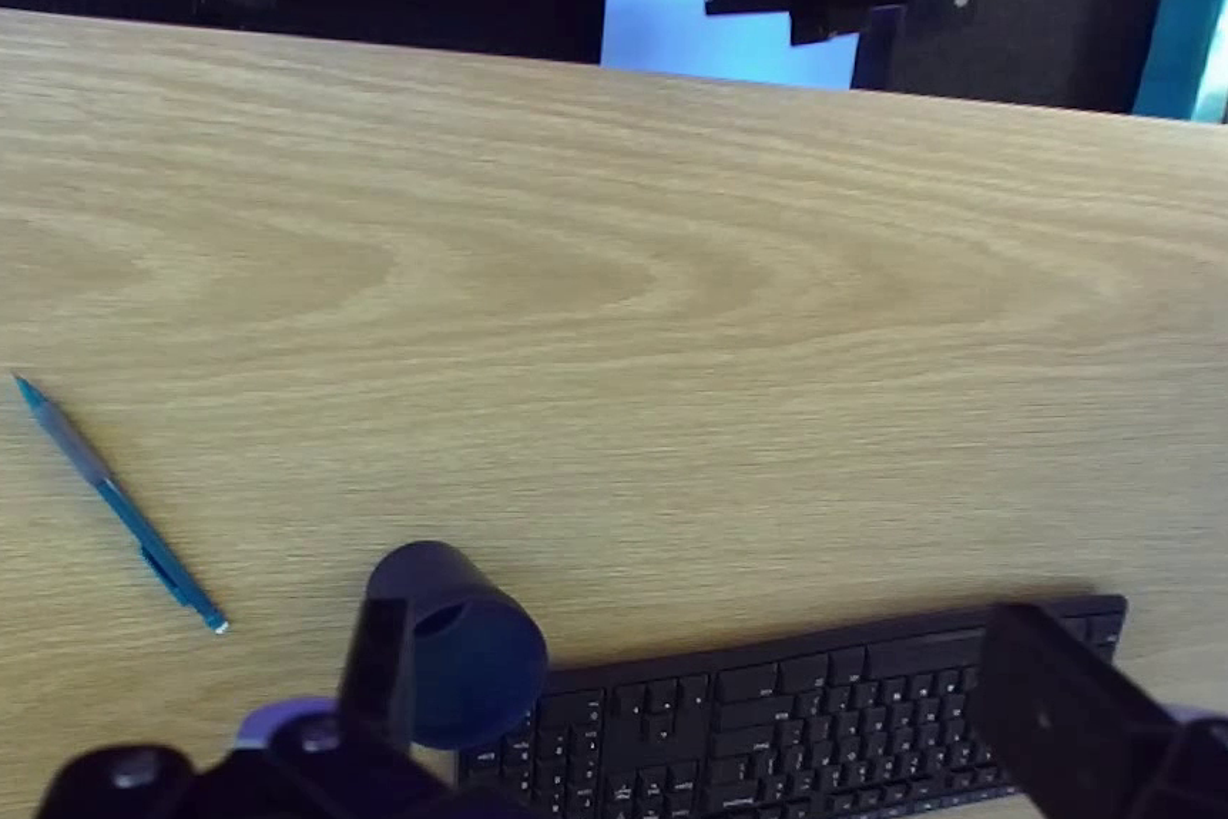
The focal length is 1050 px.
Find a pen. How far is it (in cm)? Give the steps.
Location: (47, 413)
Edge pixels: (17, 374), (219, 633)
Span in pixels = sqrt((219 - 17)^2 + (633 - 374)^2) = 328 px
Physical span ≈ 14.4 cm
Depth = focal length * physical span / span in pixels = 1050 * 14.4 / 328 = 46.1 cm
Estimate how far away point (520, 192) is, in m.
0.452
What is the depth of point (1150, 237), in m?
0.554
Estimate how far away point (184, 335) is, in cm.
43.6
